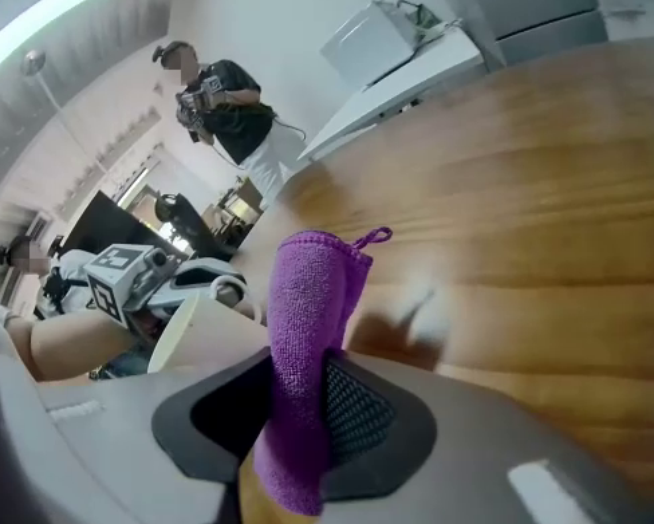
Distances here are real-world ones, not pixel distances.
Q: How much is the distance from pixel (405, 224) to pixel (312, 275)?
A: 11.2 cm
Q: Less than 200 cm between the lens and pixel (130, 215)? Reply YES or NO.
A: YES
Q: What's the range from the camera to pixel (194, 184)?
A: 351.8 cm
Q: Which is more close to camera, pixel (312, 275) or pixel (398, 93)?
A: Pixel (312, 275)
Q: How much extra distance from the camera does pixel (307, 75) have compared with pixel (444, 125)?
A: 106.5 cm
Q: How much is the distance from pixel (194, 184) to pixel (130, 215)?
A: 302.0 cm
